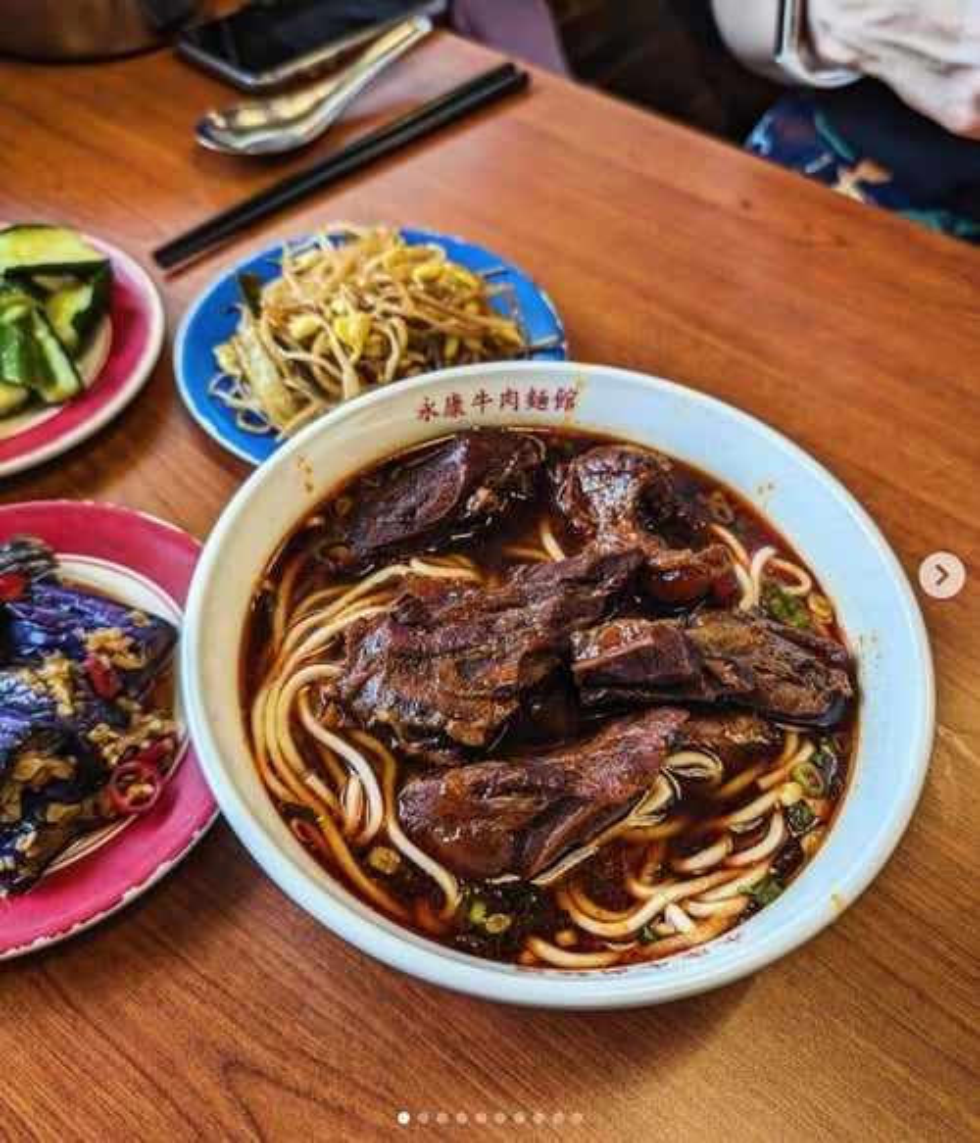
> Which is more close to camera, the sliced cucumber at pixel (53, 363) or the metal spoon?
The sliced cucumber.
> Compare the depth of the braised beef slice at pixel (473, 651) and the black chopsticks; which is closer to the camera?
The braised beef slice.
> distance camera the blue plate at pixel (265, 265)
58.1 centimeters.
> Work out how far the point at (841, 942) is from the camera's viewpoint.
43.5 centimeters.
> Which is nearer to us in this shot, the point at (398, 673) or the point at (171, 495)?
The point at (398, 673).
